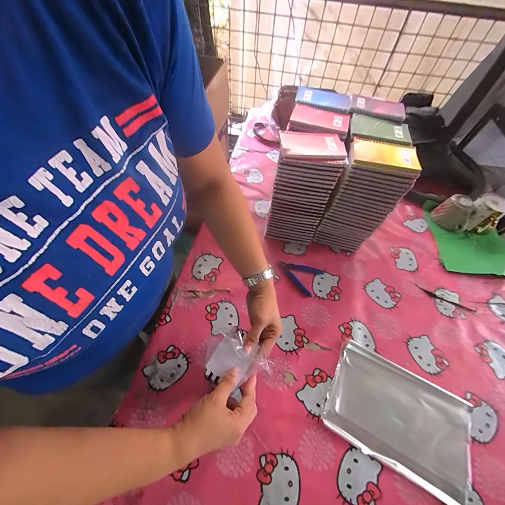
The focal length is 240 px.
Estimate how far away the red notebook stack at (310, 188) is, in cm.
60.8
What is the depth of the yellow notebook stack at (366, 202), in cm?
60.3
